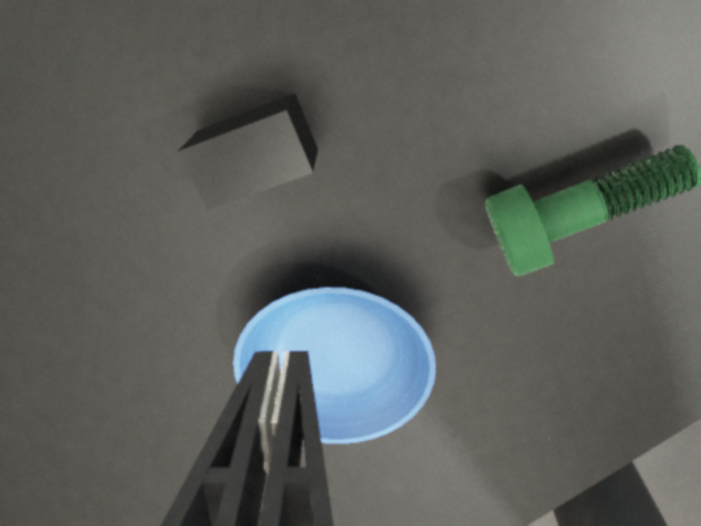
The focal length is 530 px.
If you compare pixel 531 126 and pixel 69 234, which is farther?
pixel 69 234

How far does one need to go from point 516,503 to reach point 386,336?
17.2 centimetres

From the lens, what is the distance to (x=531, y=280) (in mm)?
271

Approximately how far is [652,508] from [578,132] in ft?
1.29

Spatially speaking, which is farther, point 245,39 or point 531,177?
point 531,177

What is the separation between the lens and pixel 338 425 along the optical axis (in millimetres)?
302

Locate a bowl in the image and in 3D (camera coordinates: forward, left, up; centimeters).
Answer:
(348, 358), at (29.3, 0.1, -5.3)

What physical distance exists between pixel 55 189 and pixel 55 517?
0.845ft

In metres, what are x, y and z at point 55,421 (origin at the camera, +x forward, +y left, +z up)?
(0.327, 0.183, -0.098)

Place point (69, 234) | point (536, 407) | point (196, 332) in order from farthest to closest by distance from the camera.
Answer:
point (536, 407) → point (196, 332) → point (69, 234)

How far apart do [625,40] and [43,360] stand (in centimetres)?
33.5

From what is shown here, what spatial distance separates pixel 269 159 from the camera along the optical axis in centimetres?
21.0

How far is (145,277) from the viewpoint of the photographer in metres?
0.27

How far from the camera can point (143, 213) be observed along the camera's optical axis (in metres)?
0.26

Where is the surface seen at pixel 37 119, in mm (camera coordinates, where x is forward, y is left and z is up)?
(235, 139, 64)

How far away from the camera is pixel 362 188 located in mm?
248

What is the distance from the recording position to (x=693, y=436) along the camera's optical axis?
3.911 feet

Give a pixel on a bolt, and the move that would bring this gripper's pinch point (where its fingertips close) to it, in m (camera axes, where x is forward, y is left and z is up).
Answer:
[585, 206], offset (0.125, -0.110, 0.044)

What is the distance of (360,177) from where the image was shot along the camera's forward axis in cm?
24.5
